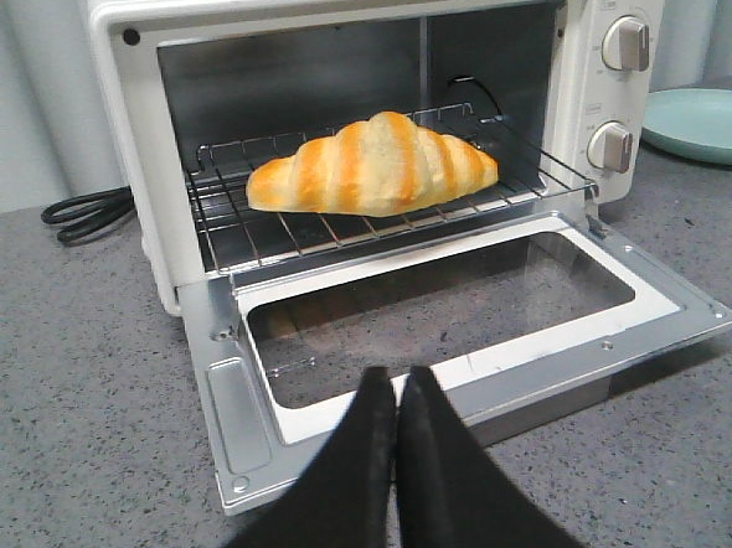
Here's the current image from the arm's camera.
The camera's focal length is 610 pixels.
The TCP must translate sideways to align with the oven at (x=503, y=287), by 8 cm to the right.
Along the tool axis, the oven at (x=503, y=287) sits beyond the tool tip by 29 cm.
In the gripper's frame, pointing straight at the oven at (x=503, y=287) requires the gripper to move down.
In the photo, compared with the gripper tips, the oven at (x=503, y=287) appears higher.
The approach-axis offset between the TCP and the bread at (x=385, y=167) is 24 cm.
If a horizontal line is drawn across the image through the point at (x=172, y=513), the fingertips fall above it.
